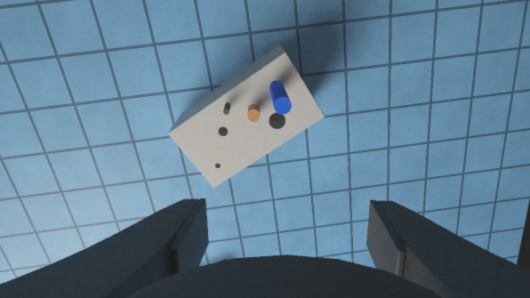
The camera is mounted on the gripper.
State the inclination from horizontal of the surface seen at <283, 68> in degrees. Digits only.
0
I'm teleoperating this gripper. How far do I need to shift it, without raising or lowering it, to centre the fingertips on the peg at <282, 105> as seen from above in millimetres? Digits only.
11
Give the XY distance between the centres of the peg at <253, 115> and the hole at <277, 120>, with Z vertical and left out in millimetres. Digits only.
21
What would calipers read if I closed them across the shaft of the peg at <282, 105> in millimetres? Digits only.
11
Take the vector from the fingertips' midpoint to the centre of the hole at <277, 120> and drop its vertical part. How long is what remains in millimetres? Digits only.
22
